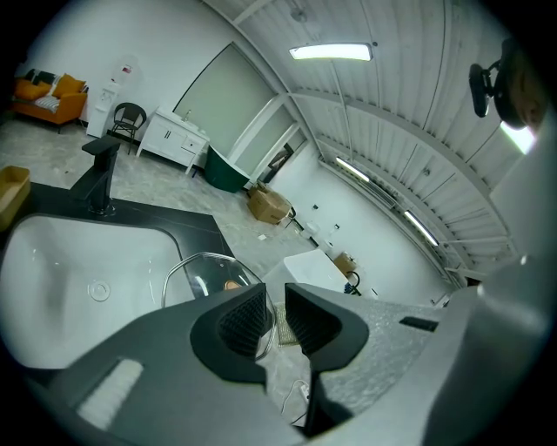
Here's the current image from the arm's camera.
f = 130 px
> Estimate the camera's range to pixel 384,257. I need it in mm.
3394 mm.
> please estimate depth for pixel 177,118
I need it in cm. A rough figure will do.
160 cm.
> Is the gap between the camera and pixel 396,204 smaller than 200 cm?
No.
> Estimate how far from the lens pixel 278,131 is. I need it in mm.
3330 mm.
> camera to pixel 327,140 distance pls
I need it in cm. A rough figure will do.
351 cm.
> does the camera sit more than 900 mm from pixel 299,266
Yes.
